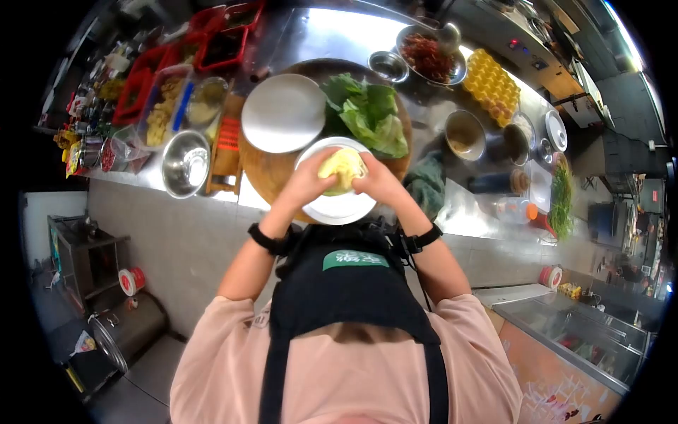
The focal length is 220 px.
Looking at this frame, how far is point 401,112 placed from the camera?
1.837ft

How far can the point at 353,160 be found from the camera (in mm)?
411

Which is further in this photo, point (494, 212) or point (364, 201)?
point (494, 212)

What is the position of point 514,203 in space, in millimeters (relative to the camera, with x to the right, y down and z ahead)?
(601, -32, 634)

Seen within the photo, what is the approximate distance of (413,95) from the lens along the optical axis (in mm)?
678

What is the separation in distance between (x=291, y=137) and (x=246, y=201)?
27.1cm

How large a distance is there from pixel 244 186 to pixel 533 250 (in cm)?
300.8

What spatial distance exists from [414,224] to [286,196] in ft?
0.74

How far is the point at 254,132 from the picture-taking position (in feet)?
1.61

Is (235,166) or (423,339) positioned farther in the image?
(235,166)

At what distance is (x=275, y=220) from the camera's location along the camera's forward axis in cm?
34.5

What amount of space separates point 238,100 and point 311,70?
0.25 metres

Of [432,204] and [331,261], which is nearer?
[331,261]

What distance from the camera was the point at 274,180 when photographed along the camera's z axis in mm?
528

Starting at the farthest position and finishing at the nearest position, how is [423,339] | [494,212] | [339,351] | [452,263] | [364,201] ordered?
[494,212]
[364,201]
[452,263]
[423,339]
[339,351]

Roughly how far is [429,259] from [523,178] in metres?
0.39

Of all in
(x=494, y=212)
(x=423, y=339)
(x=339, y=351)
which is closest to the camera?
(x=339, y=351)

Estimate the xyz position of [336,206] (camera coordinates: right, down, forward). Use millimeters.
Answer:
(-36, -13, 500)

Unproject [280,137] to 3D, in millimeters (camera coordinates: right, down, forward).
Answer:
(-174, -181, 487)

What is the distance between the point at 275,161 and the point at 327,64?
0.32m

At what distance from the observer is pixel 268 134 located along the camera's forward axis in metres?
0.49

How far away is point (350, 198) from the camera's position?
51.7 centimetres

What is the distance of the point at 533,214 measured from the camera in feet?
1.84
